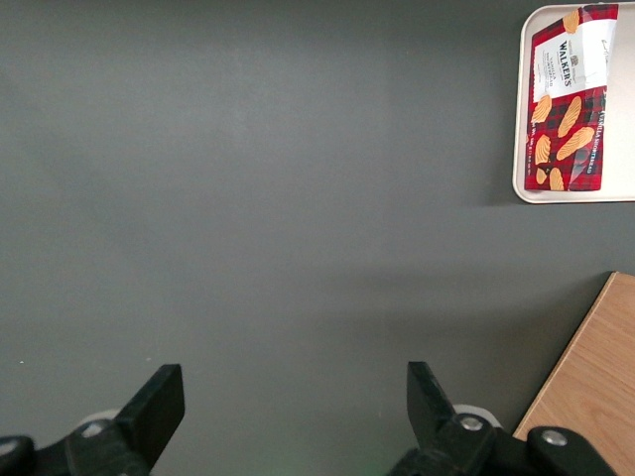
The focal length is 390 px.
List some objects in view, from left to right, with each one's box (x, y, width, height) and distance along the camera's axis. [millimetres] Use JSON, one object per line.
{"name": "brown wooden board", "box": [515, 273, 120, 202], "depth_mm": 529}
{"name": "red plaid cookie package", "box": [525, 4, 93, 187], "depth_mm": 479}

